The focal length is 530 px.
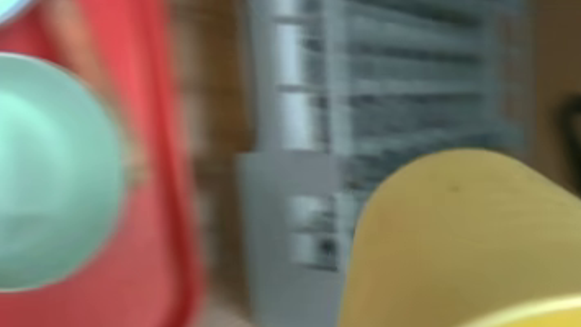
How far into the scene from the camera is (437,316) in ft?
0.222

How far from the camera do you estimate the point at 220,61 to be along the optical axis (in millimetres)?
448

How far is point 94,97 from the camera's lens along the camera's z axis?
1.094 ft

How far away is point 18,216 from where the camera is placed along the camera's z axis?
1.042 ft

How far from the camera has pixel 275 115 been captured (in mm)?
437

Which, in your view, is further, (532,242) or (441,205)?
(441,205)

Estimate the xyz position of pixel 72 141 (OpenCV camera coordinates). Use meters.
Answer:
(-0.128, -0.012, 0.325)

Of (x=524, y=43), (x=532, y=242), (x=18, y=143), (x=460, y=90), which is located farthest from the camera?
(x=524, y=43)

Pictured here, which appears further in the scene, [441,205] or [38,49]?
[38,49]

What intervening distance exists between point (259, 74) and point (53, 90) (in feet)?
0.591

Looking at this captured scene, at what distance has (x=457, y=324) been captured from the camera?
0.063 m

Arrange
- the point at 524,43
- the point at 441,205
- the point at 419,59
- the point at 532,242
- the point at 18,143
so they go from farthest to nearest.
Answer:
the point at 524,43 → the point at 419,59 → the point at 18,143 → the point at 441,205 → the point at 532,242

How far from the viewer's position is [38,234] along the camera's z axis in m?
0.320

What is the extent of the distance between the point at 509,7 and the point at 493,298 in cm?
76.8

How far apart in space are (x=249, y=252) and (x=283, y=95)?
14.1cm

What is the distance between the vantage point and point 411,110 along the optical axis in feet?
2.027

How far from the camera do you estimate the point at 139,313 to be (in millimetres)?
385

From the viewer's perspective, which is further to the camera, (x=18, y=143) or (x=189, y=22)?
(x=189, y=22)

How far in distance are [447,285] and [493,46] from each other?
28.68 inches

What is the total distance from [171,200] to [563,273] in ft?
1.169

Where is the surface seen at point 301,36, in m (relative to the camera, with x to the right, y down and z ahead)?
(0.010, -0.097, 0.424)

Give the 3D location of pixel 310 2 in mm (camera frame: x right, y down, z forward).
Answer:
(16, -120, 412)
